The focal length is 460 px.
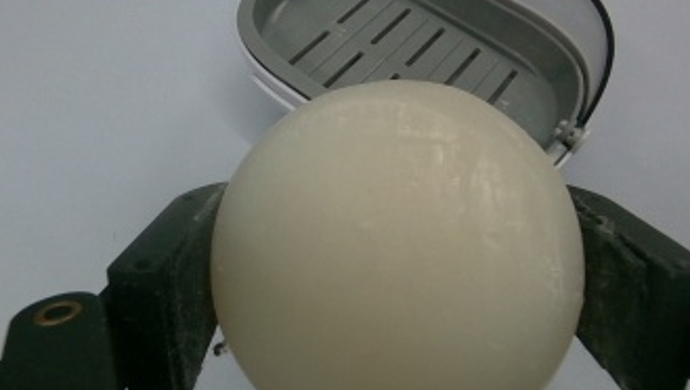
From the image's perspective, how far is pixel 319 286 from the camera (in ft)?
0.25

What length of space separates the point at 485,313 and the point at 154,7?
9.15 inches

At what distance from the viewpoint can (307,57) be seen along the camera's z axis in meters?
0.17

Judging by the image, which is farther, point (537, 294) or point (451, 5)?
point (451, 5)

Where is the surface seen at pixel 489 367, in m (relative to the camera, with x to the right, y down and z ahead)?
(0.023, 0.027, 0.072)

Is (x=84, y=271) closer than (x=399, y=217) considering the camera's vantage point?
No

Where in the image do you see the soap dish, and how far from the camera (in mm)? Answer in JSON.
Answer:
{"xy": [430, 36], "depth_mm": 177}

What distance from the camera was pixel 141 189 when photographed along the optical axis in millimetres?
206

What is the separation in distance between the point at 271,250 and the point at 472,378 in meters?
0.04

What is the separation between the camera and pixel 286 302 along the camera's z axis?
0.253 ft

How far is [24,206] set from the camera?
21.2 centimetres

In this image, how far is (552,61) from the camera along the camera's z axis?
164 millimetres

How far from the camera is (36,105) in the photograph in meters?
0.23

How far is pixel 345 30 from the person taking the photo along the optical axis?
0.588ft

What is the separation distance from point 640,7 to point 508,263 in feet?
0.61

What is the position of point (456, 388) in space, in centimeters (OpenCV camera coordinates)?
(1.8, 3.1, 7.2)

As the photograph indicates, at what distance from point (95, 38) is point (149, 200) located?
9.7cm

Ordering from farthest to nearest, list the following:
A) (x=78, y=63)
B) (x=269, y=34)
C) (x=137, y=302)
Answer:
(x=78, y=63), (x=269, y=34), (x=137, y=302)
